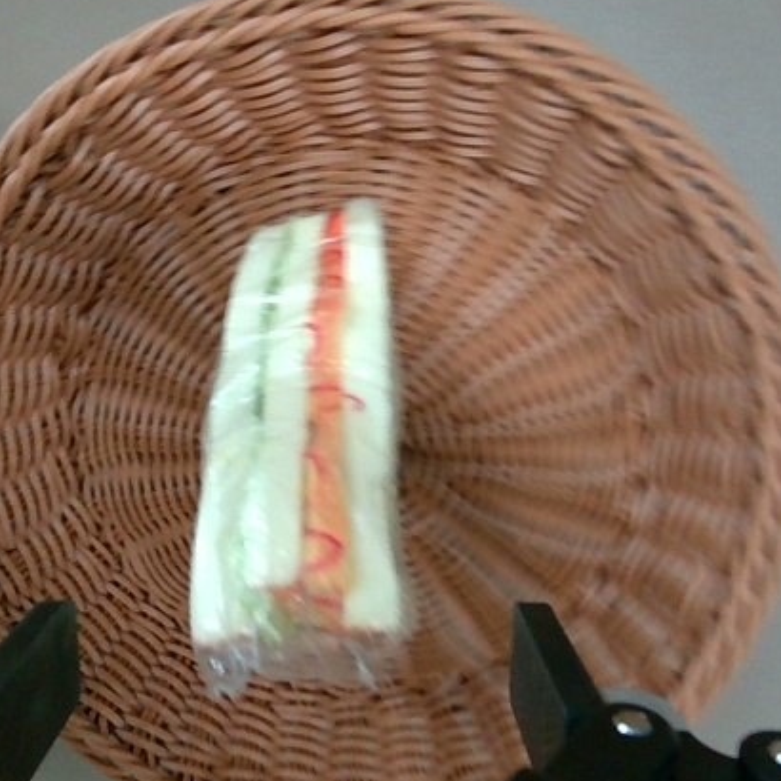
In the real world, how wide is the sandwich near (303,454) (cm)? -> Just about 5.2 cm.
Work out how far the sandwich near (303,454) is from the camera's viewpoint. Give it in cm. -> 18.7 cm.
